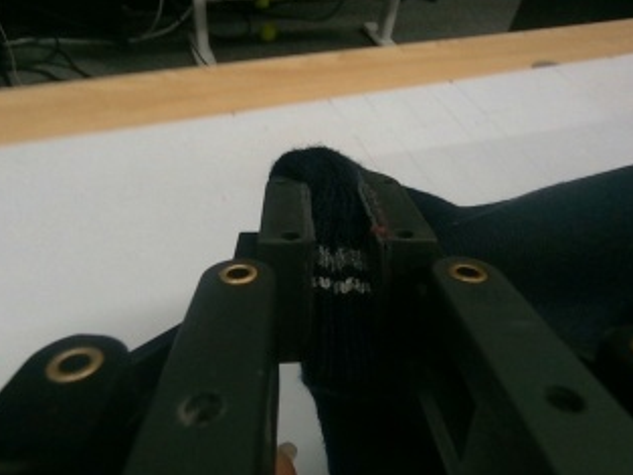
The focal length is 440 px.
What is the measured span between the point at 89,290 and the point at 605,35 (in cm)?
62.3

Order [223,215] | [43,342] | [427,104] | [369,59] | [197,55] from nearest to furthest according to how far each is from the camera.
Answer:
[43,342], [223,215], [427,104], [369,59], [197,55]

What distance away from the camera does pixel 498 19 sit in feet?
6.951

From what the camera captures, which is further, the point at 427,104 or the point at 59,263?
the point at 427,104

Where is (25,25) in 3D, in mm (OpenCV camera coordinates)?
(-981, -715, 1440)

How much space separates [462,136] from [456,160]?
0.032m

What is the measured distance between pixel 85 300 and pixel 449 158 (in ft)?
0.841

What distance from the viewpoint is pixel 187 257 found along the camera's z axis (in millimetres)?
242

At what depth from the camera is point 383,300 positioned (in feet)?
0.291

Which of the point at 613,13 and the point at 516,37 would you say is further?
the point at 613,13

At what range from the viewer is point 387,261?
8.7 cm

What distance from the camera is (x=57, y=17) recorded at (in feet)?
4.602

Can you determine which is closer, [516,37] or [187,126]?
[187,126]

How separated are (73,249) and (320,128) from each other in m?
0.187

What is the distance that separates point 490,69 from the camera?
0.452 metres

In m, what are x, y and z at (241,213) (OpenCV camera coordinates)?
(-0.046, -0.015, 0.268)

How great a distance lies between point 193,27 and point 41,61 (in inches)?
20.87

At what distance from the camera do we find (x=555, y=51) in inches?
19.42

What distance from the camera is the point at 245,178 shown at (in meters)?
0.287

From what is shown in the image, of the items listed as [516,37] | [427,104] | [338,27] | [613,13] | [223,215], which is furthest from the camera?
[338,27]

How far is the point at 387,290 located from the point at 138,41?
180.5 cm

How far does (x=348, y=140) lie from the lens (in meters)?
0.324

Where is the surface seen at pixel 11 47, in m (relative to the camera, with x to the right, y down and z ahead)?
(-1.052, -0.655, 1.472)
